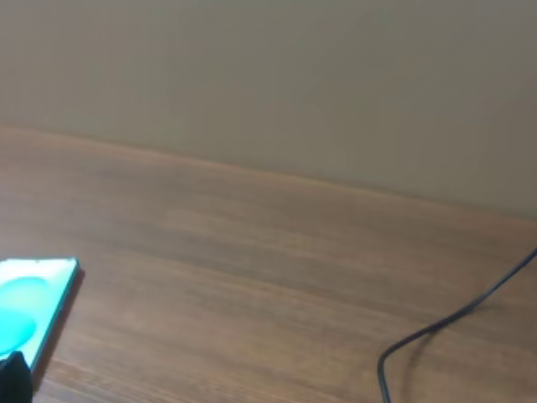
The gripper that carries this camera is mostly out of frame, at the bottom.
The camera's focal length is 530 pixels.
Can you tell me the distance from the gripper's fingers to the phone (centimetres)? Answer in JSON. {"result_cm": 34.3}
